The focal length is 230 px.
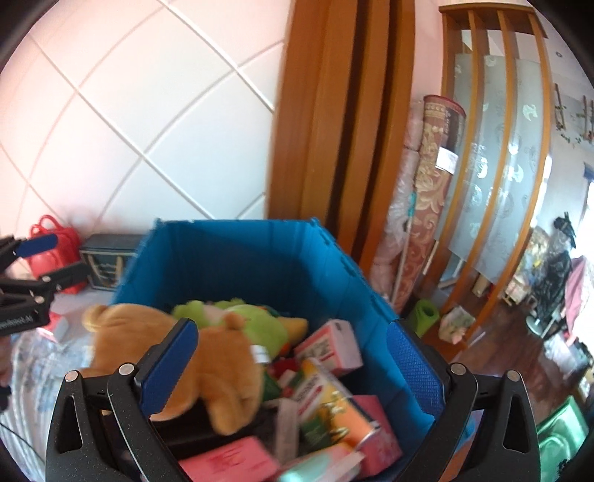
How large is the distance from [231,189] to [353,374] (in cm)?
68.6

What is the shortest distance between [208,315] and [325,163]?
0.568 meters

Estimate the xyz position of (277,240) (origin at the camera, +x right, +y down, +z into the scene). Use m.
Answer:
(-0.035, -0.032, 0.587)

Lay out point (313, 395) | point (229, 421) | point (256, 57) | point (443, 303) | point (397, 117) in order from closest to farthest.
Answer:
point (229, 421) → point (313, 395) → point (256, 57) → point (397, 117) → point (443, 303)

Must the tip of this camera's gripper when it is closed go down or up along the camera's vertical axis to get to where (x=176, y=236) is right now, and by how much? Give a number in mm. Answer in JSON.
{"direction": "up", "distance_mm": 76}

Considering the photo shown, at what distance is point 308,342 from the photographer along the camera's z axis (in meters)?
0.377

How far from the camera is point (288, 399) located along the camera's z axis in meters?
0.251

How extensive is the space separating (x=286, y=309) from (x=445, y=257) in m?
0.980

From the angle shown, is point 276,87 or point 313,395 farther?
point 276,87

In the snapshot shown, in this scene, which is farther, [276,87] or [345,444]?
[276,87]

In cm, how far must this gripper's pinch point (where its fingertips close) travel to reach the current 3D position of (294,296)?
51.8

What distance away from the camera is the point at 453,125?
0.685 meters

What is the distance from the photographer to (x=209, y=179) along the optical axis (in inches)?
28.59

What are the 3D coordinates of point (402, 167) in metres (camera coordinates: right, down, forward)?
(0.451, -0.344, 0.806)

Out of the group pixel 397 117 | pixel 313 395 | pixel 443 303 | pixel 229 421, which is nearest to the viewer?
pixel 229 421

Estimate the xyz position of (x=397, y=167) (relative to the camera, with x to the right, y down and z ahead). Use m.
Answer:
(0.404, -0.324, 0.764)

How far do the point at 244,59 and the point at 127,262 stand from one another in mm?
760

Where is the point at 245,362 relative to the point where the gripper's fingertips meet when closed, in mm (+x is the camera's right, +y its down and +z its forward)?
(-45, 69, 70)

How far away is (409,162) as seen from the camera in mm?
804

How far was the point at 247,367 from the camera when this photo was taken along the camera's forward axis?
19.7cm

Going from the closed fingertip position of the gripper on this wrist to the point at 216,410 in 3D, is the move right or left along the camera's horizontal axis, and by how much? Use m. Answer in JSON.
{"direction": "left", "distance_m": 0.066}

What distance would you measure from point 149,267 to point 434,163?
1.037 meters

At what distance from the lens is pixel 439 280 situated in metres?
1.189

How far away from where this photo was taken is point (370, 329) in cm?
32.7

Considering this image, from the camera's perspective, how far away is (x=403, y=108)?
639 millimetres

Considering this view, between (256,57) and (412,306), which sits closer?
(256,57)

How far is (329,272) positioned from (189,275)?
368 millimetres
